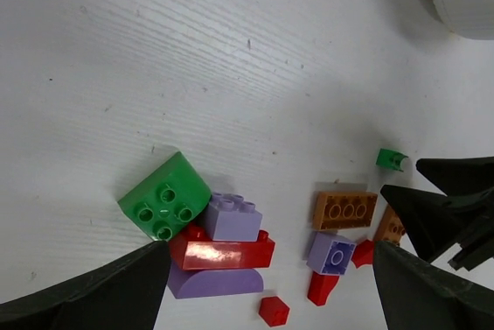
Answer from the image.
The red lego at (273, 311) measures 27 mm across.
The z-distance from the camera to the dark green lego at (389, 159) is 306 mm.
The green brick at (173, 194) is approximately 45 mm in width.
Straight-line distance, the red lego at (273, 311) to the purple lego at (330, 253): 67 mm.
